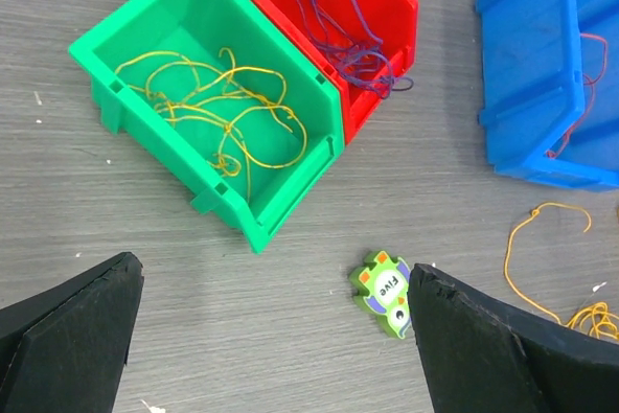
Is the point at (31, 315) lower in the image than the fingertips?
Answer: Yes.
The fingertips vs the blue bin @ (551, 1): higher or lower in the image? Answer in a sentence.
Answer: In the image, the fingertips appear lower than the blue bin @ (551, 1).
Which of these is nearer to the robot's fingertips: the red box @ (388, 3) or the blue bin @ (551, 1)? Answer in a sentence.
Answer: The red box is nearer.
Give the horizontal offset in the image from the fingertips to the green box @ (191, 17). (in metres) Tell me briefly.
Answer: 0.068 m to the left, more or less.
